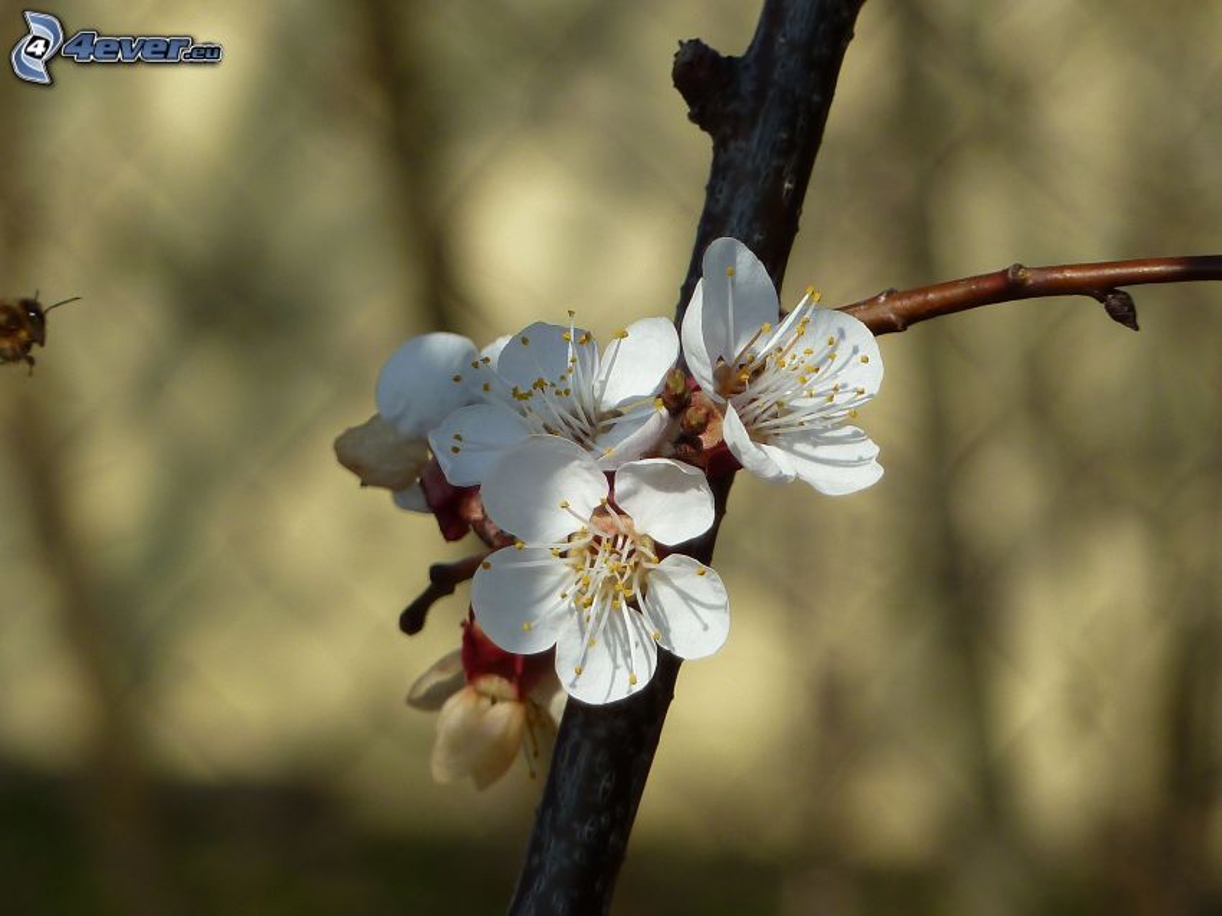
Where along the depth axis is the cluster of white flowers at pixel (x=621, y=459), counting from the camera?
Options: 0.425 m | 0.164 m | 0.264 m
0.164 m

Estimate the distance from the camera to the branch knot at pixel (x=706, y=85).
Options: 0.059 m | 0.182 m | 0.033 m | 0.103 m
0.182 m

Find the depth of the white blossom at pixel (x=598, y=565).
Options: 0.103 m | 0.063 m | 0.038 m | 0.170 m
0.170 m

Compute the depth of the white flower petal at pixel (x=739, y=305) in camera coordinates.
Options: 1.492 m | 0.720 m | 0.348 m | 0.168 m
0.168 m

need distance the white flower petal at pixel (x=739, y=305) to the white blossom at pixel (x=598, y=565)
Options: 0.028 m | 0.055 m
0.028 m

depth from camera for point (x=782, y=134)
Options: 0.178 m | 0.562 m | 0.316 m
0.178 m

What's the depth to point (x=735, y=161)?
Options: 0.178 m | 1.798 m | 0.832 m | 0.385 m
0.178 m

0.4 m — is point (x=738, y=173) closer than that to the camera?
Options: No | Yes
Yes

